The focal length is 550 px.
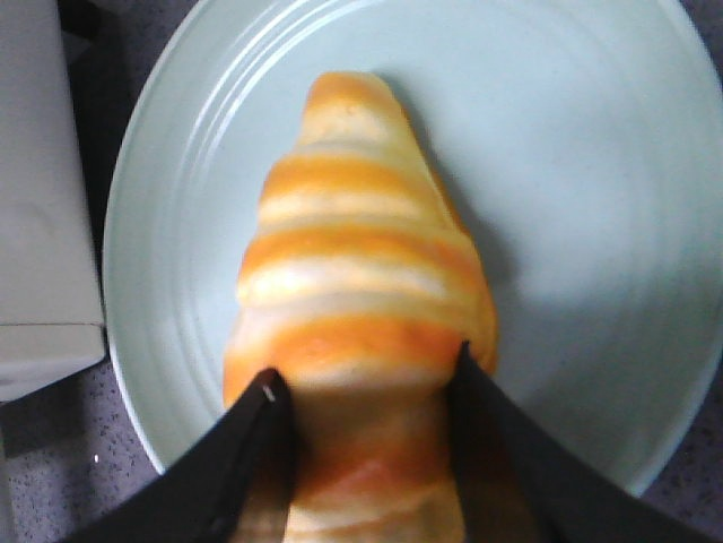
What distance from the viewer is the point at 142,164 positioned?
0.672ft

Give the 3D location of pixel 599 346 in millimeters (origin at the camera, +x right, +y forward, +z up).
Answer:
(60, 138, -22)

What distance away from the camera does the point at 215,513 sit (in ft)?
0.221

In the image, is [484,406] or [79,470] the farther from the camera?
[79,470]

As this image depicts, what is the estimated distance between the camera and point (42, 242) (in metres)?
0.190

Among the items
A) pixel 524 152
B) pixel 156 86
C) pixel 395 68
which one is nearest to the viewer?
pixel 524 152

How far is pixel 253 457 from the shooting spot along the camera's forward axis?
0.275ft

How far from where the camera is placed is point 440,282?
11.5cm

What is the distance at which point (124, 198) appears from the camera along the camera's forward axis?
0.670 ft

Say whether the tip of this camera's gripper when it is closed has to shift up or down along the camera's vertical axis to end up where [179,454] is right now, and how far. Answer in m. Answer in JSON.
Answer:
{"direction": "down", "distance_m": 0.033}

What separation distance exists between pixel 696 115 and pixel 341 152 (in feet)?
0.251

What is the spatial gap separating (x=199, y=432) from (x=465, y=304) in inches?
4.70

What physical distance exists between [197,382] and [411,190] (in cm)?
11.9

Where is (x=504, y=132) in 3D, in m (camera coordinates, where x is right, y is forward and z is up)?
(0.042, 0.158, 0.036)

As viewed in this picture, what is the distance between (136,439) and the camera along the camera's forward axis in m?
0.229

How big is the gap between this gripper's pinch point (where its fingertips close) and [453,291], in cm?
3.0

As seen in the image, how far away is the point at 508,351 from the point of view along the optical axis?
0.152m

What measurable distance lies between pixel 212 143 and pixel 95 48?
115mm

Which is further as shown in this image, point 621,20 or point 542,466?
point 621,20

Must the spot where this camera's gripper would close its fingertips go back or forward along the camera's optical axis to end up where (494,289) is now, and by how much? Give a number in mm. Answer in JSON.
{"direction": "forward", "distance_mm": 39}

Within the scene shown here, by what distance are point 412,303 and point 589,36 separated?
8.5cm

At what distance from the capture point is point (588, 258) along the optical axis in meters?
0.143

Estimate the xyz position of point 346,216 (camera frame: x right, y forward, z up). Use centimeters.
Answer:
(-0.3, 12.1, 0.9)

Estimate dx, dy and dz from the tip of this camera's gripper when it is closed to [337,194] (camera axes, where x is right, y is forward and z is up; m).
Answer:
(-0.008, 0.008, 0.046)

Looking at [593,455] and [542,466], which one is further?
[593,455]

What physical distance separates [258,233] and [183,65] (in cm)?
10.3

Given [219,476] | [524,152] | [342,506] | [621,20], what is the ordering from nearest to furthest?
1. [219,476]
2. [342,506]
3. [621,20]
4. [524,152]
